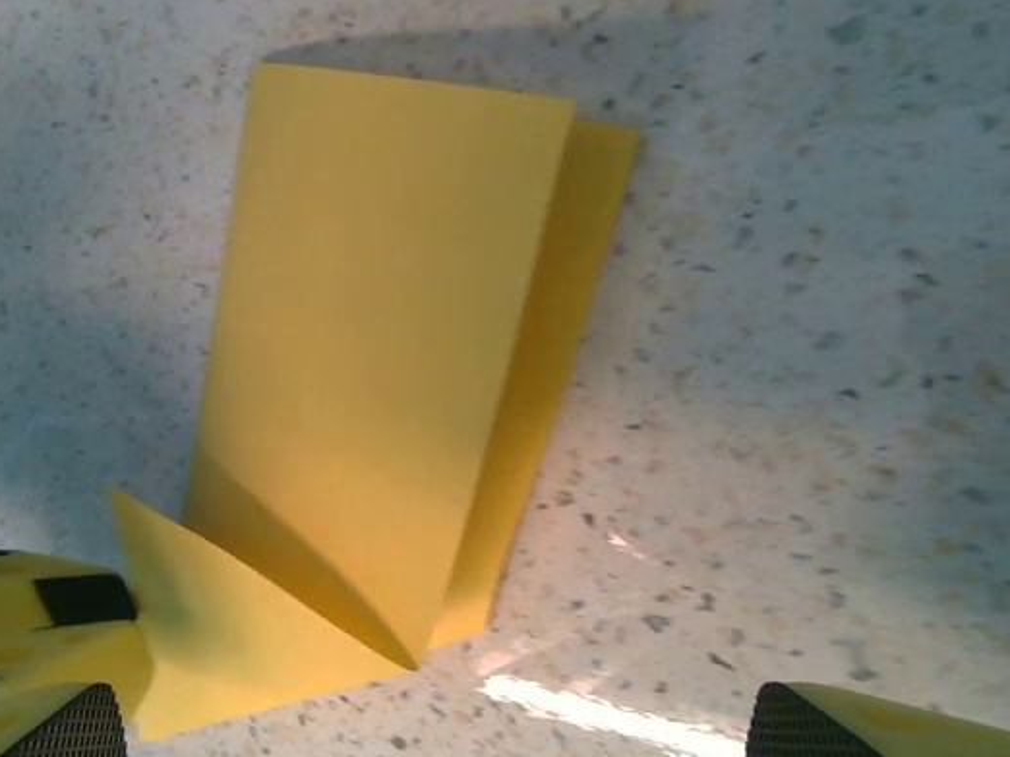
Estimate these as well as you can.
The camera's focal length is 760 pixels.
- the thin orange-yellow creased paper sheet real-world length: 0.141 m.
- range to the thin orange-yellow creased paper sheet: 0.138 m.
